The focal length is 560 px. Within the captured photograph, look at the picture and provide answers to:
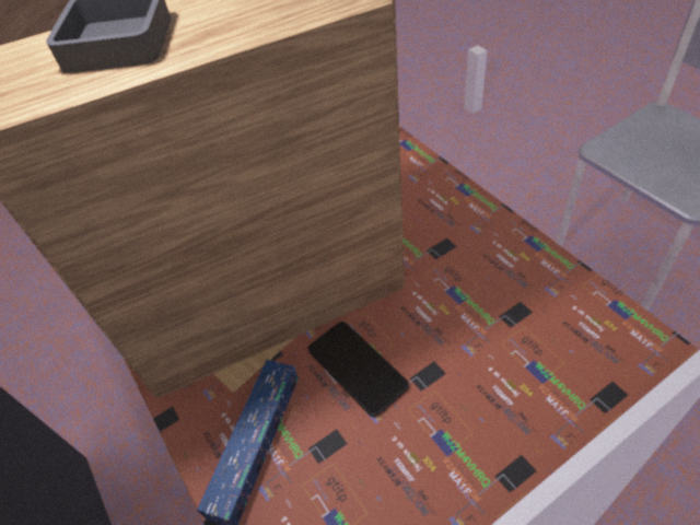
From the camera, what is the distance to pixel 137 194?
0.583m

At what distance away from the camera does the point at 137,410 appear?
188.6cm

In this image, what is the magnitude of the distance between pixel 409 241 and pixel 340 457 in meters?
0.398

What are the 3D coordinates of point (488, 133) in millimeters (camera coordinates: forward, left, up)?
(2638, -649, 603)

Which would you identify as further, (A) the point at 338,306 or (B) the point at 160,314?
(A) the point at 338,306

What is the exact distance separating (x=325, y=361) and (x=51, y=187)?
44.9 centimetres

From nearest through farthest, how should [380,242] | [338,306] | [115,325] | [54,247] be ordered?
[54,247] < [115,325] < [380,242] < [338,306]

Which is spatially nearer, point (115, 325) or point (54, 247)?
point (54, 247)

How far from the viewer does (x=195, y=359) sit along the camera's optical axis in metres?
0.811

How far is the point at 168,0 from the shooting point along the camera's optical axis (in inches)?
24.17

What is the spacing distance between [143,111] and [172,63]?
51 millimetres

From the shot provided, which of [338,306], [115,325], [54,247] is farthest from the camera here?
[338,306]

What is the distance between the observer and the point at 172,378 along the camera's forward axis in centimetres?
81.9

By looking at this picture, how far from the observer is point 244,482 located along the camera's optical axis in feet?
2.314

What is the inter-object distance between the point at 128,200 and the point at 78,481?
1324 mm

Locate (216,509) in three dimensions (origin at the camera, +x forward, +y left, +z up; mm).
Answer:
(688, 164, -301)

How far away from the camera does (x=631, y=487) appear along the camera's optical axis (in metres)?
1.585

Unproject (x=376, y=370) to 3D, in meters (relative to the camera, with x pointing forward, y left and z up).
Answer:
(0.823, -0.039, -0.158)

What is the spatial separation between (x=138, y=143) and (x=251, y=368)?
1.368ft

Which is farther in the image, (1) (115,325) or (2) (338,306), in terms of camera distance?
(2) (338,306)

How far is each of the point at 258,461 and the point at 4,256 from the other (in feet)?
7.165

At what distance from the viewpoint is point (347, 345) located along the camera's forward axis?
0.855m

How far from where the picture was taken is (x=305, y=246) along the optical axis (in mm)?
751
